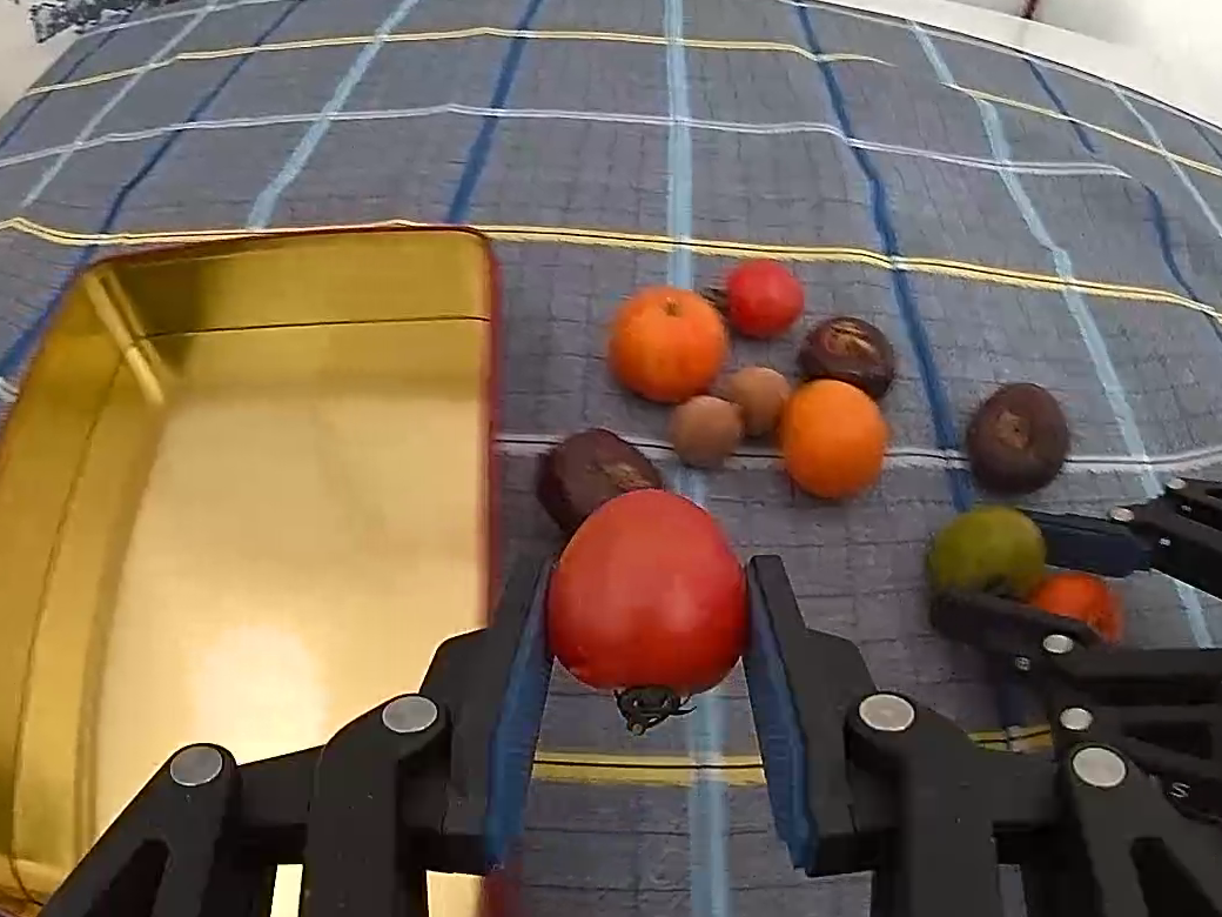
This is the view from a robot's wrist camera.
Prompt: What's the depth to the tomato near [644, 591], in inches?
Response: About 3.9 in from the camera.

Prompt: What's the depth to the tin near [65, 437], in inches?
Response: About 8.3 in from the camera.

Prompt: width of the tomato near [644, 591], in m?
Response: Somewhere near 0.029 m.

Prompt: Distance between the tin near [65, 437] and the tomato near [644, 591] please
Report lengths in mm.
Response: approx 252 mm

